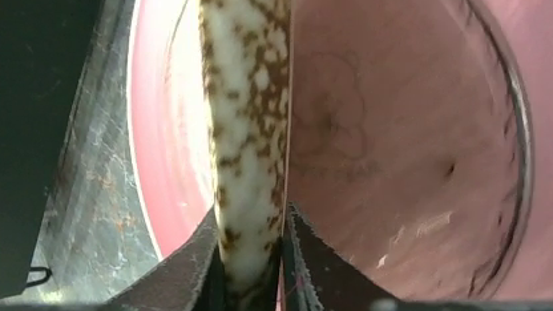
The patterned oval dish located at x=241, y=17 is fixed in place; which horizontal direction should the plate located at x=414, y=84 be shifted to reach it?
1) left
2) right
1
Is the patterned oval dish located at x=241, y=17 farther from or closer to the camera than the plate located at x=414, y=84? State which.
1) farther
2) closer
2
